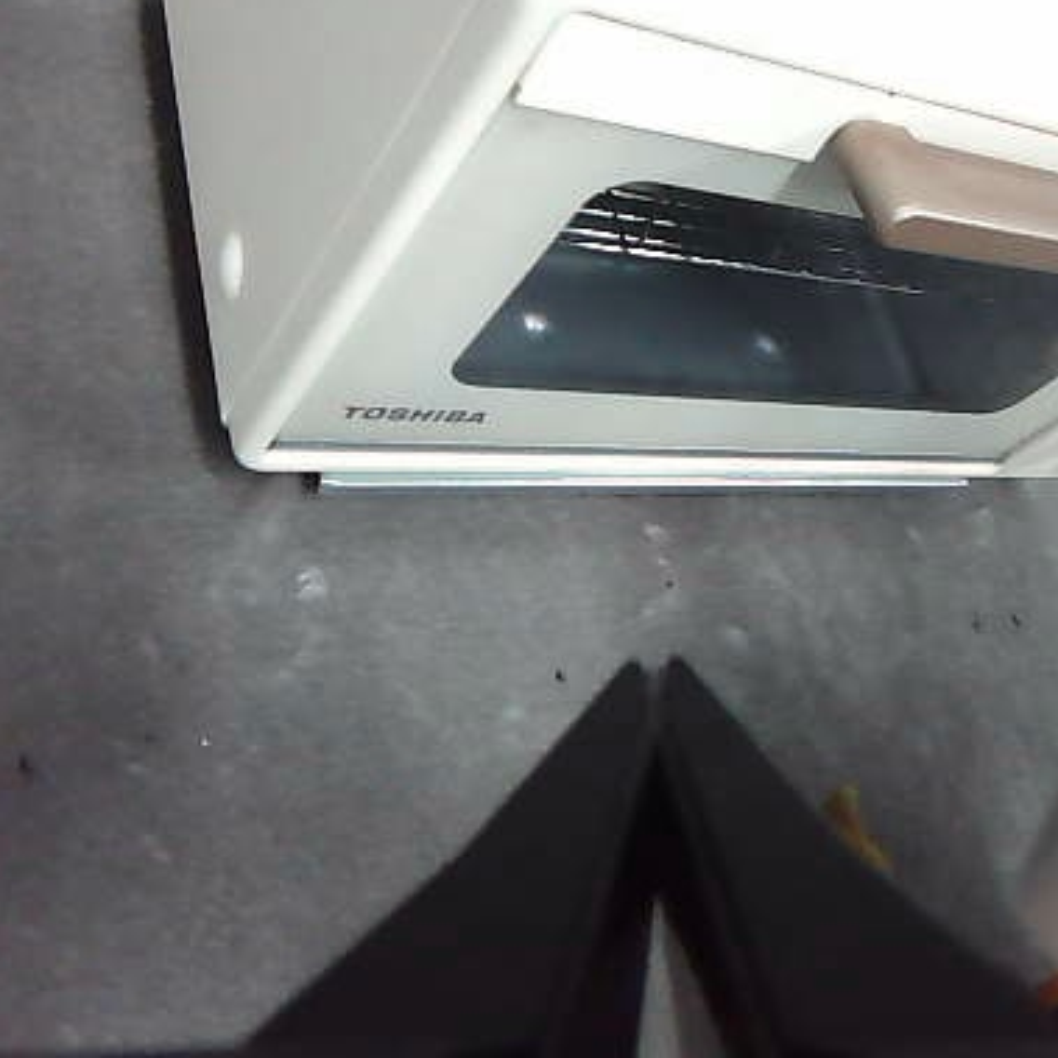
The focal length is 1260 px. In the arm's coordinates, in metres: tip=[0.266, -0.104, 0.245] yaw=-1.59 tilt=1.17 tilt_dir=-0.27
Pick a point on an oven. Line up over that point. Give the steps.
Oven: pixel (389, 194)
Going straight down, the gripper lands: below the picture
Error right in the picture ≈ -0.024 m
Error up in the picture ≈ 0.141 m
Picture right, in the arm's axes = (cos(yaw), sin(yaw)) = (cos(-1.59), sin(-1.59)) = (-0.019, -1.000)
Picture up, in the arm's axes = (-sin(yaw), cos(yaw)) = (1.000, -0.019)
Move = error right · picture right + error up · picture up = -0.024 · (-0.019, -1.000) + 0.141 · (1.000, -0.019) = (0.141, 0.021) m
Goal = tip + move = (0.266, -0.104) + (0.141, 0.021) = (0.407, -0.083) m
Distance to move = √(0.141² + 0.021²) = 0.143 m
Lined up already (within 0.02 m)? 0.143 ≥ 0.02, so no
